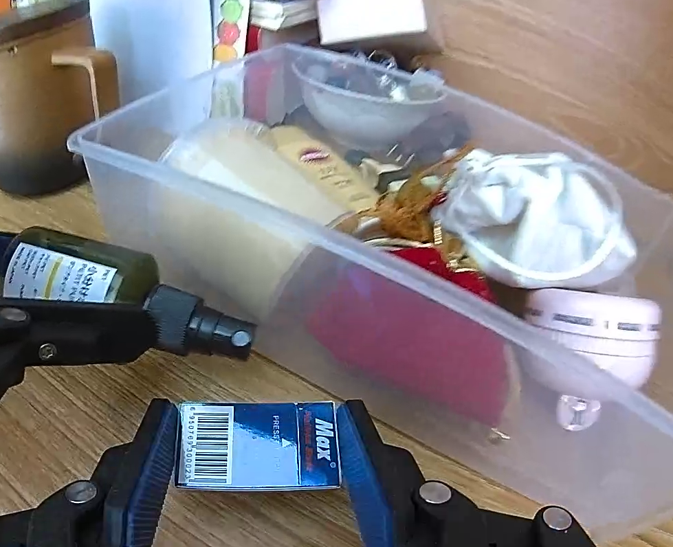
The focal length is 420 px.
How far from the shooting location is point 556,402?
10.0 cm

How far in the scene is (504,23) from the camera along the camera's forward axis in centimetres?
26.2

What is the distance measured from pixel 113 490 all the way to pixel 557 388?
0.106m

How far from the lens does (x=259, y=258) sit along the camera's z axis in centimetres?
12.5

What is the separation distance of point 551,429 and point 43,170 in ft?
0.904

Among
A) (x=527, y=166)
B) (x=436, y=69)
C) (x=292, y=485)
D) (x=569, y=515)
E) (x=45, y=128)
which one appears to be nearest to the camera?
(x=569, y=515)

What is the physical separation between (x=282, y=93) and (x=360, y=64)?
5.8cm

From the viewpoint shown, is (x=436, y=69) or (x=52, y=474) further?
(x=436, y=69)

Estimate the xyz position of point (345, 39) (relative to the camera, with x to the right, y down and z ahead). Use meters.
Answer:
(0.012, -0.154, 0.250)

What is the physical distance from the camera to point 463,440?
0.445ft

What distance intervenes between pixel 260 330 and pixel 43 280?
0.261 ft

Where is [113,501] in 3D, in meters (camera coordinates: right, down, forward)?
(-0.040, 0.043, 0.062)

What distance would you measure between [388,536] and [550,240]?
123 millimetres

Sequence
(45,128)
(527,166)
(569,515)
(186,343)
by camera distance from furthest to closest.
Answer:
1. (45,128)
2. (527,166)
3. (186,343)
4. (569,515)

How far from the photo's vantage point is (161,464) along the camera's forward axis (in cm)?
8.7

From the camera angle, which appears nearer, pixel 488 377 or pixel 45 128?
pixel 488 377

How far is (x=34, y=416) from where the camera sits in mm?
125

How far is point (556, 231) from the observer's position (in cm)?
14.6

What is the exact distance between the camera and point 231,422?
113 mm

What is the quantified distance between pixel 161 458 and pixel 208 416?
2.7 centimetres

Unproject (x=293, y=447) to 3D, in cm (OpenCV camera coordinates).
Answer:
(-1.1, 4.9, 11.2)

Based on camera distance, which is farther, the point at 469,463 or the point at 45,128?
the point at 45,128

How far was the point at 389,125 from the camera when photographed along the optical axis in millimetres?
248
